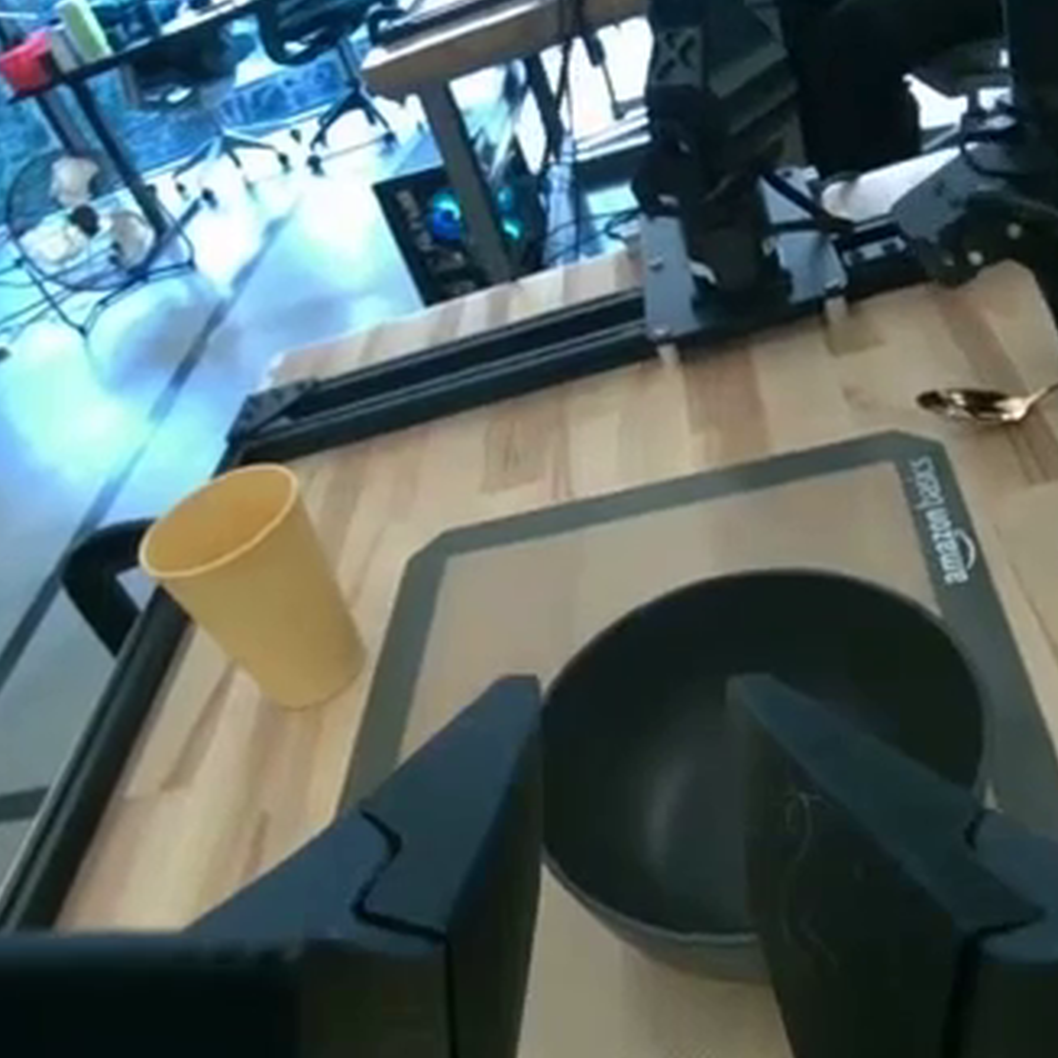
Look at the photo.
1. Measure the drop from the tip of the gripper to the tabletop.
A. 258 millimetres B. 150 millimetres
A
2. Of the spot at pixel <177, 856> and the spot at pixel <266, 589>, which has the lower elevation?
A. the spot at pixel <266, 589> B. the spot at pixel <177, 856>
B
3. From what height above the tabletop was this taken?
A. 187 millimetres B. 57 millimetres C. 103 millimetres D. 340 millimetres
D
